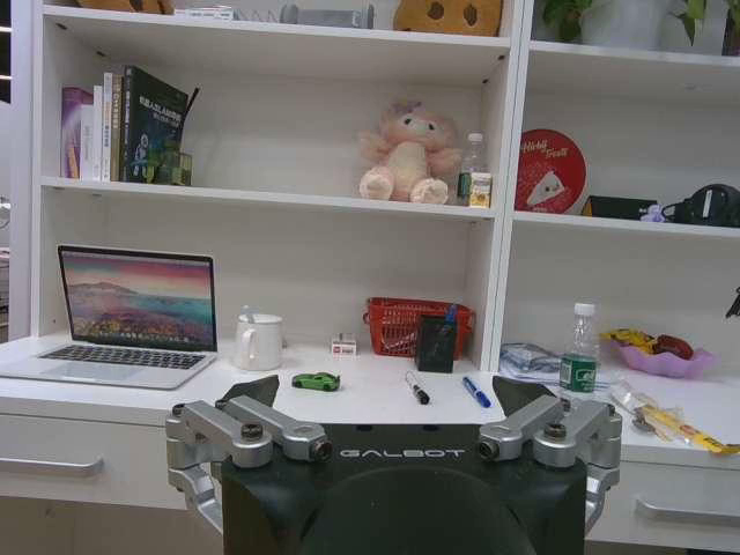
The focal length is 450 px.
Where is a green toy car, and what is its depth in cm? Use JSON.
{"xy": [316, 382], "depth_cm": 76.4}
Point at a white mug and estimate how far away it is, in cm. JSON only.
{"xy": [258, 342], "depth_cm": 84.2}
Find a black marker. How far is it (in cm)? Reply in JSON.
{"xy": [416, 389], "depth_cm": 77.4}
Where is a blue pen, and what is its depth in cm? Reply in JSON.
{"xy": [476, 392], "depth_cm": 78.8}
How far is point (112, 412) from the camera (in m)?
0.638
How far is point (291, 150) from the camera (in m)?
1.162
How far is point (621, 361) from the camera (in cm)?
113.8
